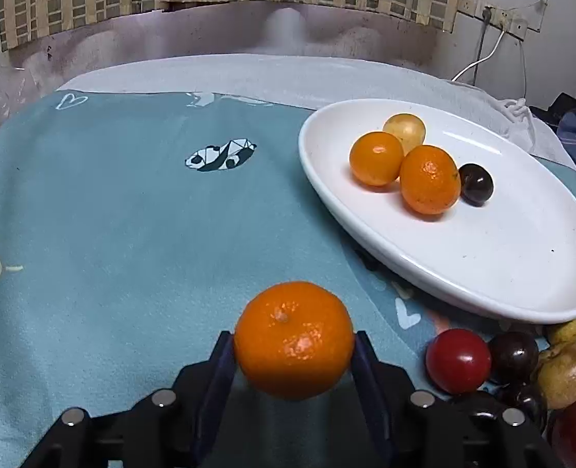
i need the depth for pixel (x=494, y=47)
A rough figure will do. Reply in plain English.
From the lens, pixel (x=494, y=47) is about 82 cm away.
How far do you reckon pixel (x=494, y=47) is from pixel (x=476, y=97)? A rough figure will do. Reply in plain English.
Pixel (x=494, y=47) and pixel (x=476, y=97) are 68 cm apart.
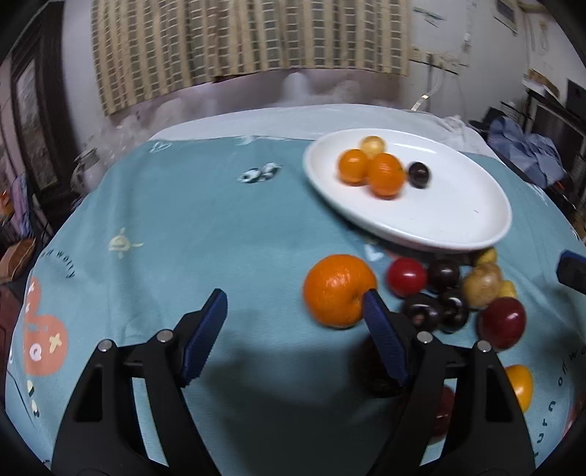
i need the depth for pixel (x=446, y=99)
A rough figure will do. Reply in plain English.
From the lens, pixel (x=446, y=99) is about 84 cm away.
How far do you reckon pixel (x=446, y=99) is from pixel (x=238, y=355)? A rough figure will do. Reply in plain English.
Pixel (x=446, y=99) and pixel (x=238, y=355) are 136 cm apart.
